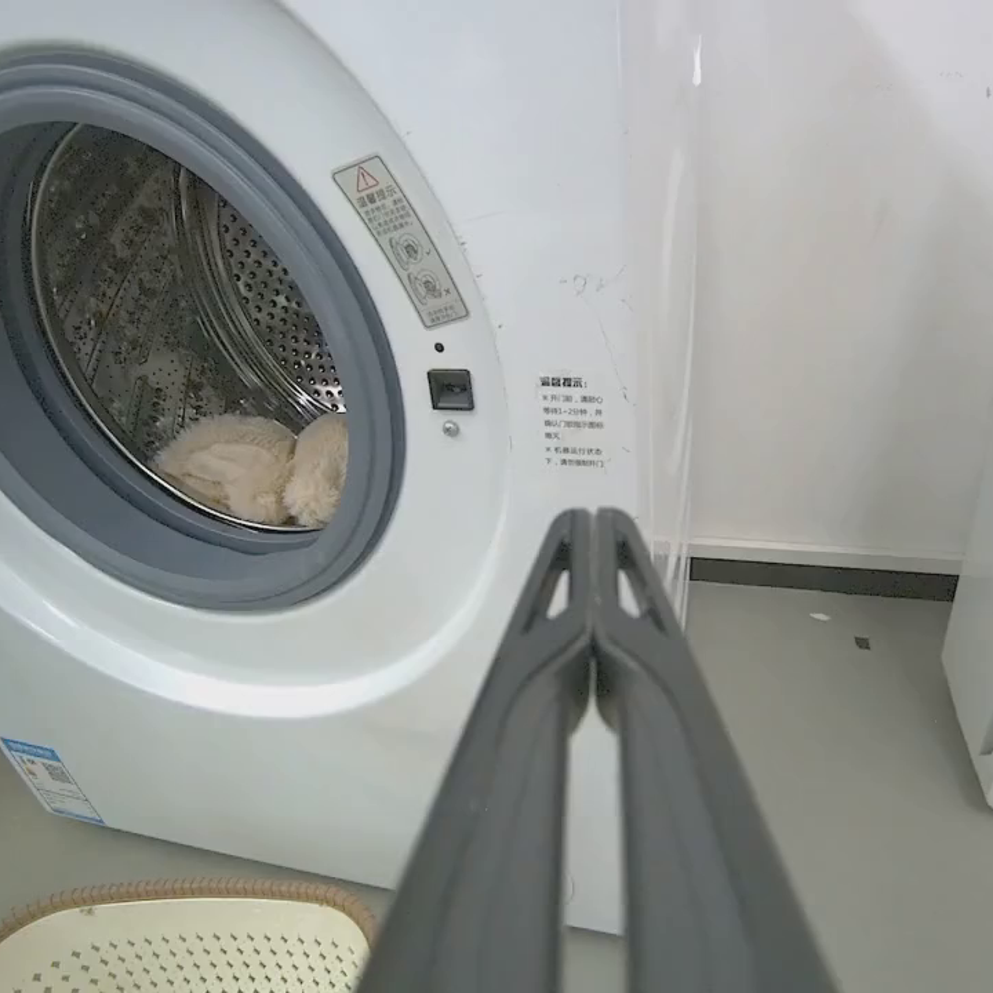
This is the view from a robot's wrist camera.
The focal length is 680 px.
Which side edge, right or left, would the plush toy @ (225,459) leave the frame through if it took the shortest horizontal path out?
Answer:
Left
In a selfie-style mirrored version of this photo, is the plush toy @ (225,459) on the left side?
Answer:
No
